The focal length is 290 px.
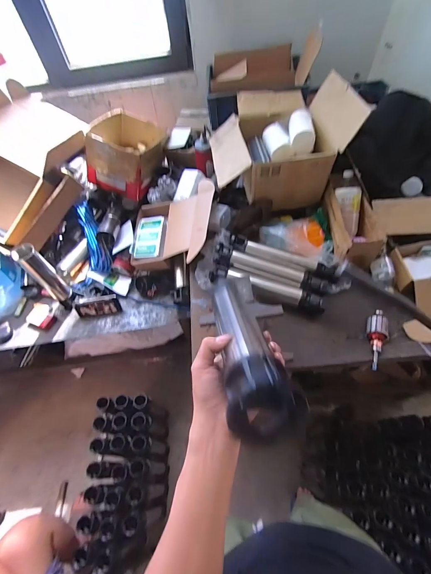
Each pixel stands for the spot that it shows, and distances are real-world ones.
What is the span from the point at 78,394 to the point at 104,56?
1734mm

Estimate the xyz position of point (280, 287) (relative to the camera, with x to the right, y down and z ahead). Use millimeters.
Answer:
(197, 2, 871)

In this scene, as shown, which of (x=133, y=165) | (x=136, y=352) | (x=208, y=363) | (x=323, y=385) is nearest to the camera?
(x=208, y=363)

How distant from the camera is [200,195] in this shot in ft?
3.469

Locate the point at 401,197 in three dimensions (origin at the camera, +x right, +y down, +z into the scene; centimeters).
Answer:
(62.6, -30.1, 96.2)

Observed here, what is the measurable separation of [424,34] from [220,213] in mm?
1103

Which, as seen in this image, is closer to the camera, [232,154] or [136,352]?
[232,154]

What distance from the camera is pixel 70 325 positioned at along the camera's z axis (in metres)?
1.051

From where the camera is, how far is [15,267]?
3.668 feet

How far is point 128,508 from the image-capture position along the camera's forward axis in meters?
0.960

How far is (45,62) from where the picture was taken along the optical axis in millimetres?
1352

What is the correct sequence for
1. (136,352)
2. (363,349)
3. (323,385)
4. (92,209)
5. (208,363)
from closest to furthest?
1. (208,363)
2. (363,349)
3. (92,209)
4. (323,385)
5. (136,352)

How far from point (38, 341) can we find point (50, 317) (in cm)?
9.5

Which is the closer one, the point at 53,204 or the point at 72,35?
the point at 53,204

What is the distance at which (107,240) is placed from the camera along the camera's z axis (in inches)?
44.24

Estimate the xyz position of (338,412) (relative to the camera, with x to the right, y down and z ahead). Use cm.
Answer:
(47.5, 48.3, 110.3)

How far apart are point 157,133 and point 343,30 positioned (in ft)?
3.433

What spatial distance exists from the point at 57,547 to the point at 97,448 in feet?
0.946

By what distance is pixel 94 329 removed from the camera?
3.424 feet

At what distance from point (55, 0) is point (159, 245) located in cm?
120.0

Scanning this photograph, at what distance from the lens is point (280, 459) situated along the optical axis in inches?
49.05

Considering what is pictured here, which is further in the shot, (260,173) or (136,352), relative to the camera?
(136,352)

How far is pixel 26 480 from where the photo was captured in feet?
4.327
